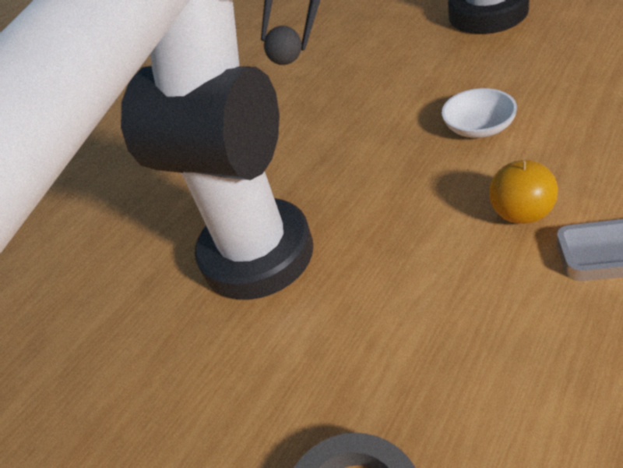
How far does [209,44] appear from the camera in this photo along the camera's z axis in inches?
19.58

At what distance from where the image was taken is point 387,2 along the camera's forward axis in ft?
3.46

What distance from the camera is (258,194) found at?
23.35 inches

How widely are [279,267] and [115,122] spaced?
1.619 ft

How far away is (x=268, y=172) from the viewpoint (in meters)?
0.79

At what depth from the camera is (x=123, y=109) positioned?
53.2 cm

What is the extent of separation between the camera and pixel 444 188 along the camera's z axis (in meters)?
0.70

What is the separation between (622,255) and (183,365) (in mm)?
442

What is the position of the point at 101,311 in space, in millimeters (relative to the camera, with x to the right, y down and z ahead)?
(-237, 87, 680)

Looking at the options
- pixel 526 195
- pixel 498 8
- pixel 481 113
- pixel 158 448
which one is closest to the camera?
pixel 158 448

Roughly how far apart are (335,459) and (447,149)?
41.7cm

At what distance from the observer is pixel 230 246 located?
2.046 ft

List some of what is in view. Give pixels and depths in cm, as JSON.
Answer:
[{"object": "ball", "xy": [283, 45], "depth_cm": 66.0}, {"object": "bowl", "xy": [479, 112], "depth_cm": 77.8}]

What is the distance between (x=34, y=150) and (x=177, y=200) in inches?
18.05

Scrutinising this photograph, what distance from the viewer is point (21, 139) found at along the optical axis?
0.33 meters

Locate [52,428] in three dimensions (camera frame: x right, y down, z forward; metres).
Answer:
(-0.251, 0.188, 0.584)

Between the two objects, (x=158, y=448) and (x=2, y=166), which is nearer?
(x=2, y=166)

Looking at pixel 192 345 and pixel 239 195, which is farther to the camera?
pixel 192 345
